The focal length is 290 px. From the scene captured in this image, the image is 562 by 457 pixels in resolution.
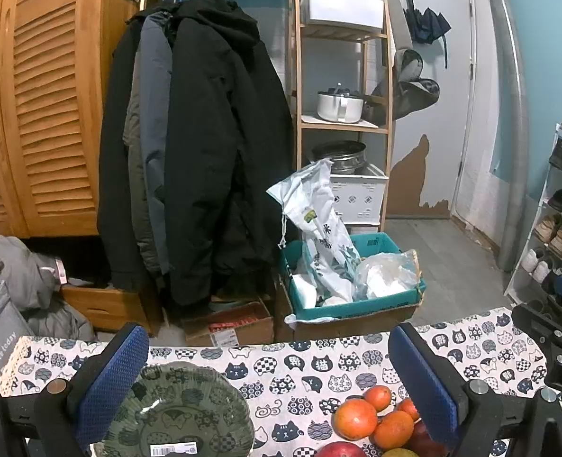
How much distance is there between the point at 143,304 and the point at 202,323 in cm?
21.0

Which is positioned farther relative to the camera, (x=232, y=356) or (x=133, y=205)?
(x=133, y=205)

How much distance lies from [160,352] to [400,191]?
1749 millimetres

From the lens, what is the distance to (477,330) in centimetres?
51.3

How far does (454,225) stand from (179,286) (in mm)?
1911

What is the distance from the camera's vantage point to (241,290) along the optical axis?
1.00 metres

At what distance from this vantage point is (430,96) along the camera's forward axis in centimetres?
79.0

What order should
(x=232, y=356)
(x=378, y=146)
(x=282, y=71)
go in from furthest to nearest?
(x=378, y=146), (x=282, y=71), (x=232, y=356)

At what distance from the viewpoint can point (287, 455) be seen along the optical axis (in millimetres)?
311

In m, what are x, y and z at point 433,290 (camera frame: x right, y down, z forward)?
(0.736, 0.289, 1.242)

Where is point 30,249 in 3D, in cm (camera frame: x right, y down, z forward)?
(-89.9, 6.4, 75.8)

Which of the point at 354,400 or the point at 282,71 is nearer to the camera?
the point at 354,400

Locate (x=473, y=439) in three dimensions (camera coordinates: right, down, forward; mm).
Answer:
(49, 51, 45)

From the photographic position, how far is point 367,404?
0.36m

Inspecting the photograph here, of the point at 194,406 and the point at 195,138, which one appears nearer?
the point at 194,406

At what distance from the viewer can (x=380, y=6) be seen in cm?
61.3

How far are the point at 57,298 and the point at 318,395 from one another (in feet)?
3.05

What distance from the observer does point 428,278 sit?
51.99 inches

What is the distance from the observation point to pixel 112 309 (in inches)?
33.52

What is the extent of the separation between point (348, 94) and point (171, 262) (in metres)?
0.69

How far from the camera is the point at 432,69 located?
1.43 meters

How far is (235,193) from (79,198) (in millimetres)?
451

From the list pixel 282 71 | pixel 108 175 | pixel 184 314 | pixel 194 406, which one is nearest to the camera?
pixel 194 406
